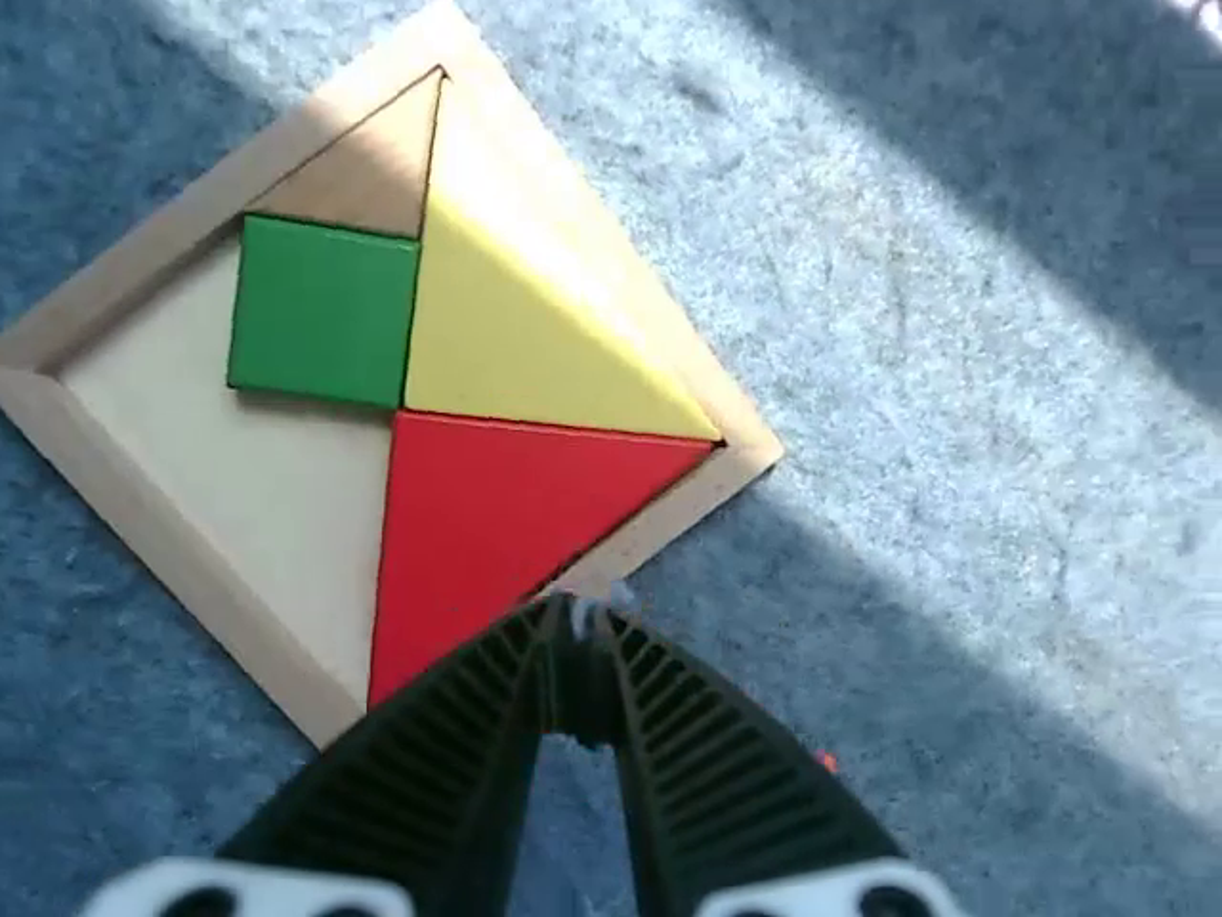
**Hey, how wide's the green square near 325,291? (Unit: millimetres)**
34 millimetres

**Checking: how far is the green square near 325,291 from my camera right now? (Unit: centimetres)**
18 centimetres

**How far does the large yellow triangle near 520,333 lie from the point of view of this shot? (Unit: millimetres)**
181 millimetres

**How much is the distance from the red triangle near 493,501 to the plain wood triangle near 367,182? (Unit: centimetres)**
7 centimetres

